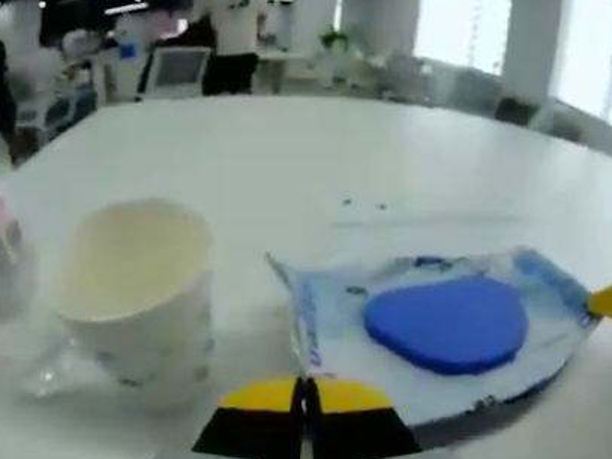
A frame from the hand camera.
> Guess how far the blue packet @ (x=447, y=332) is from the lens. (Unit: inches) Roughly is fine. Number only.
6
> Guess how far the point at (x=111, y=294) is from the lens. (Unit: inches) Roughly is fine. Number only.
3
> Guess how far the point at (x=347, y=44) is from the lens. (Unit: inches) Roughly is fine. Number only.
108
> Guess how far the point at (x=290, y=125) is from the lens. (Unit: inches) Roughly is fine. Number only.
21
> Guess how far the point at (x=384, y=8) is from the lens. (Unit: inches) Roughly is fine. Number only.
165
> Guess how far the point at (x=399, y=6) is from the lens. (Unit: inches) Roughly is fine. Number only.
149
